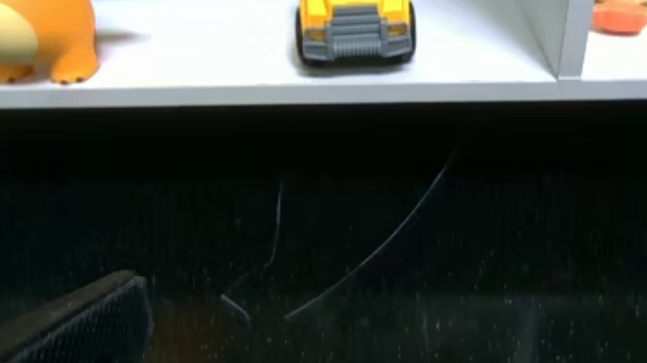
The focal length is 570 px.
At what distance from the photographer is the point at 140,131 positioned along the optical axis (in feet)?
1.509

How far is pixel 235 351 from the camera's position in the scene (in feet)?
0.931

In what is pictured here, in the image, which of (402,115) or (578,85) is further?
(402,115)

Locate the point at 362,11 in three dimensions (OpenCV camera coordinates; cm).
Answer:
(2.0, -8.5, 27.6)

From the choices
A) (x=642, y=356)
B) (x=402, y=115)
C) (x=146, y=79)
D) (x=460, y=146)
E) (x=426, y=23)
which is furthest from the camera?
(x=402, y=115)

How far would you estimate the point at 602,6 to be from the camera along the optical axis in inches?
12.20

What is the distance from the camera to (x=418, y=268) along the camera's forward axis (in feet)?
1.029

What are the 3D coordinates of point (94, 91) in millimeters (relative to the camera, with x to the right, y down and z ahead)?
(-122, -49, 316)

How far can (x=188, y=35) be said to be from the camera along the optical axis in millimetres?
362

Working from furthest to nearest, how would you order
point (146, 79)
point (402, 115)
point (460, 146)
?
point (402, 115) > point (460, 146) > point (146, 79)

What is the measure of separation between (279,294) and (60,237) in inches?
5.94

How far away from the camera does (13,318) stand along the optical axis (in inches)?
12.53

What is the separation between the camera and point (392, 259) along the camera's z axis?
0.322 meters

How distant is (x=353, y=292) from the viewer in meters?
0.306

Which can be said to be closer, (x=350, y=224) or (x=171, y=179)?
(x=350, y=224)

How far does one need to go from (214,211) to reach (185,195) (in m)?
0.030

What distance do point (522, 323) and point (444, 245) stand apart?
67mm

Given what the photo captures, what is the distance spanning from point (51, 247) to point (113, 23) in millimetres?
150

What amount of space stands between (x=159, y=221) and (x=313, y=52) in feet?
0.518

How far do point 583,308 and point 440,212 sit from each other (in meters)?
0.103

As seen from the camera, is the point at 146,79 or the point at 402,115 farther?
the point at 402,115

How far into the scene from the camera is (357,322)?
290mm

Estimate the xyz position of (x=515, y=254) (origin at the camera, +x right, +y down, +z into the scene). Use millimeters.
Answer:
(110, 42, 313)
